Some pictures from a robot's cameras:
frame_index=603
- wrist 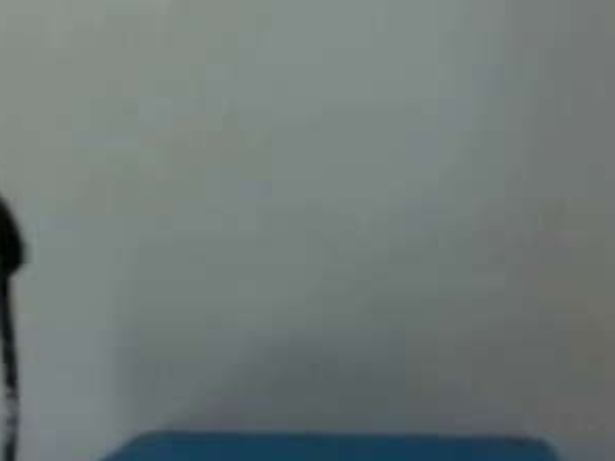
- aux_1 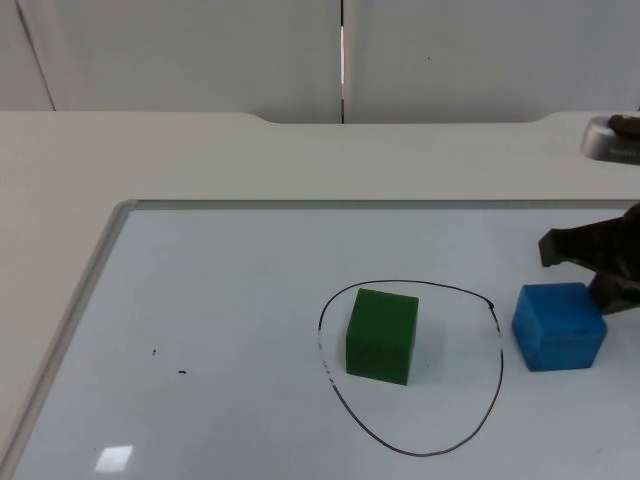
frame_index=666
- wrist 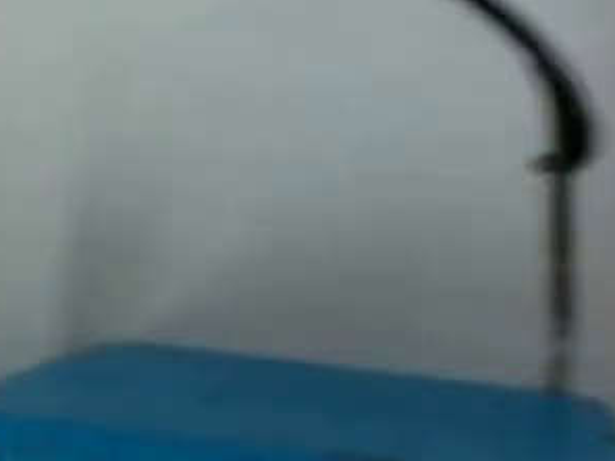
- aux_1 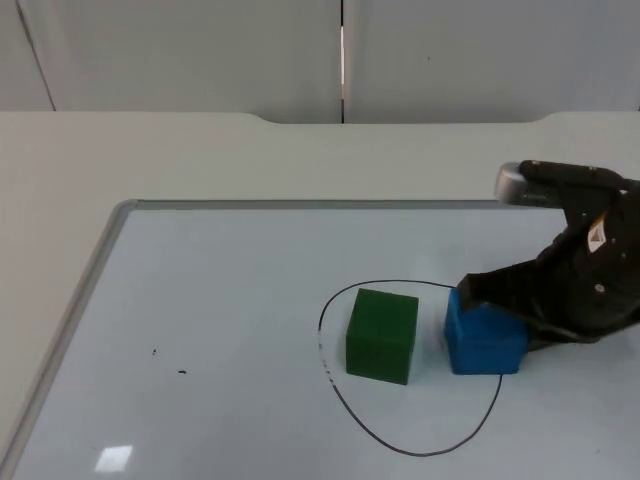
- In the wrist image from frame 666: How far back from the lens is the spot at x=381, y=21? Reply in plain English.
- From where the picture was taken, the spot at x=381, y=21 is about 5.2 inches away.
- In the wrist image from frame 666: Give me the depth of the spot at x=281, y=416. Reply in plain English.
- Relative to the camera, the spot at x=281, y=416 sits at a depth of 4.2 inches.
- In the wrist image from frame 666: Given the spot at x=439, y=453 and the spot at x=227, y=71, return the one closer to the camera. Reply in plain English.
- Between the spot at x=439, y=453 and the spot at x=227, y=71, the lens is nearest to the spot at x=439, y=453.
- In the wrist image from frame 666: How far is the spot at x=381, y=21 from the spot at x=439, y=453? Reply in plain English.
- The distance from the spot at x=381, y=21 to the spot at x=439, y=453 is 2.1 inches.
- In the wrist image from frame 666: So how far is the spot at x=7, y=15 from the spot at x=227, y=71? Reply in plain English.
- The real-world distance between the spot at x=7, y=15 and the spot at x=227, y=71 is approximately 1.0 inches.
